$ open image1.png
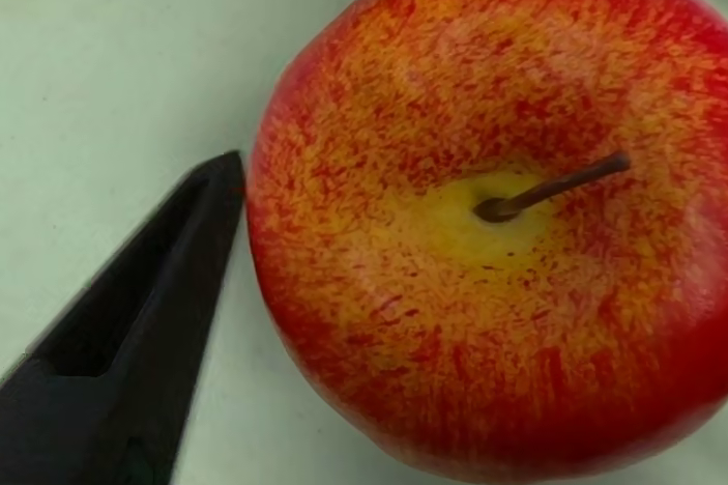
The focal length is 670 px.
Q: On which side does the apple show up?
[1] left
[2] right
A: [2]
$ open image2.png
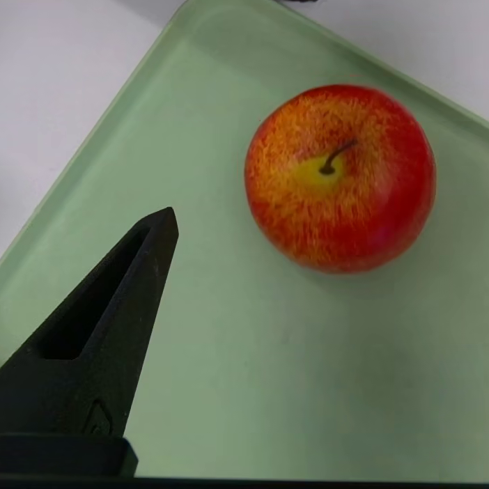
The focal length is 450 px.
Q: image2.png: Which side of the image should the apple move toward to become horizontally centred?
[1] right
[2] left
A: [2]
